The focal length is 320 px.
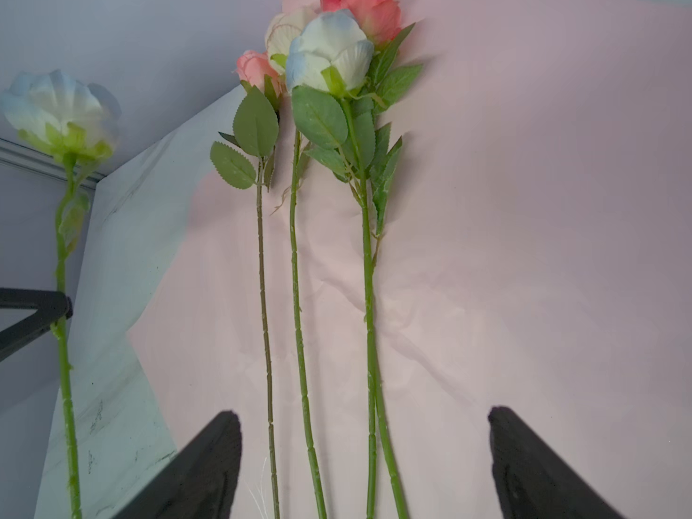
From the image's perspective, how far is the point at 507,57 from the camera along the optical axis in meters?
0.231

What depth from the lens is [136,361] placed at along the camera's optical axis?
0.459m

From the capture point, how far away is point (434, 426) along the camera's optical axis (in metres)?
0.218

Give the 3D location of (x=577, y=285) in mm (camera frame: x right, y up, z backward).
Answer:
(139, -14, -185)

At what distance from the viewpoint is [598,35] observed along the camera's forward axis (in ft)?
0.650

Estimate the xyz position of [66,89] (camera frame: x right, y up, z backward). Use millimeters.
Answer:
(-216, 124, -250)

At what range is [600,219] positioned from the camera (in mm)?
183

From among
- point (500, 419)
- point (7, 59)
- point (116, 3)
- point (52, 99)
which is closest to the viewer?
point (500, 419)

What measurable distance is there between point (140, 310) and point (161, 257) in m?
0.078

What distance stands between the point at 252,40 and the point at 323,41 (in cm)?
21.0

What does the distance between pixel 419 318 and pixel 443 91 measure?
6.96 inches

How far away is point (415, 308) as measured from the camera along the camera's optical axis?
0.786 feet

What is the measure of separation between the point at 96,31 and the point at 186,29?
0.366 ft

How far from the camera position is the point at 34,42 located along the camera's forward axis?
0.409m

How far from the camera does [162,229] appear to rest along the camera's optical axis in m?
0.486

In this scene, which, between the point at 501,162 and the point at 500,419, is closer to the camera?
the point at 500,419

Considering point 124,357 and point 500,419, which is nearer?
point 500,419

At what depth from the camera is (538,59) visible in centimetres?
21.8

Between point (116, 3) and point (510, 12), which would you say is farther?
point (116, 3)

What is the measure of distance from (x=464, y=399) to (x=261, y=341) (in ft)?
0.648

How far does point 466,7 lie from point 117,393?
607 millimetres

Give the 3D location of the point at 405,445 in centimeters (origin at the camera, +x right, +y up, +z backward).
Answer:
(4.3, -12.2, -22.7)

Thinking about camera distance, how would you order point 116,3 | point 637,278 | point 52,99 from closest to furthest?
point 637,278, point 52,99, point 116,3
